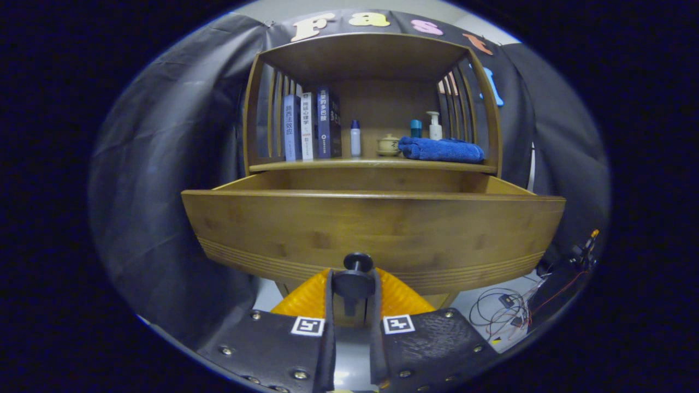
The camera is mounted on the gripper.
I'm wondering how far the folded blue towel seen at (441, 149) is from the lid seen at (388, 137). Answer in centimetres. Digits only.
23.6
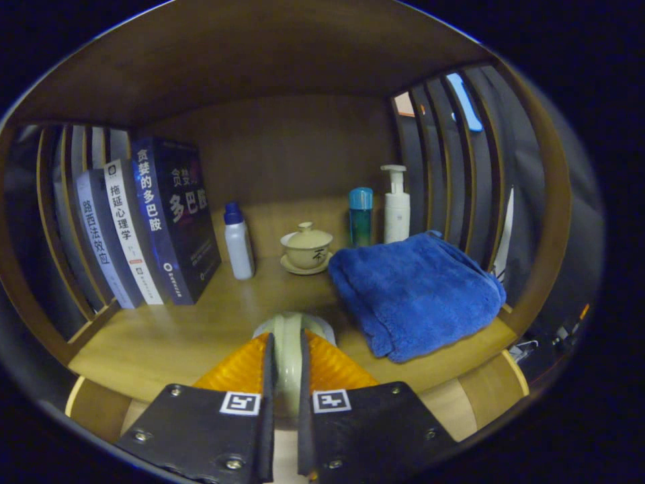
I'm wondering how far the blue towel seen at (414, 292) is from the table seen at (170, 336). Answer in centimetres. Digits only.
27.3
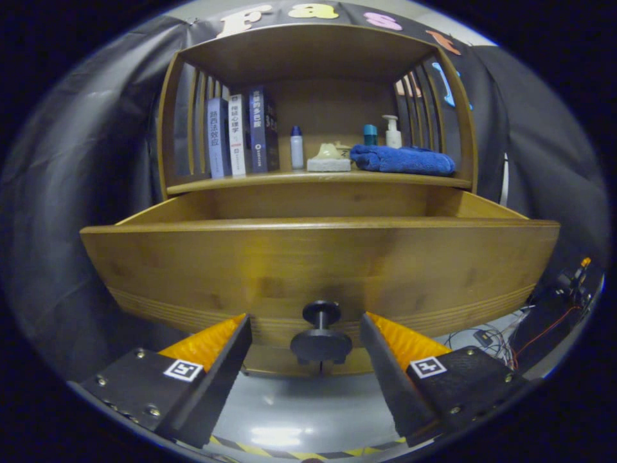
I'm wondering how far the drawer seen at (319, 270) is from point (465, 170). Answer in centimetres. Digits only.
35.4
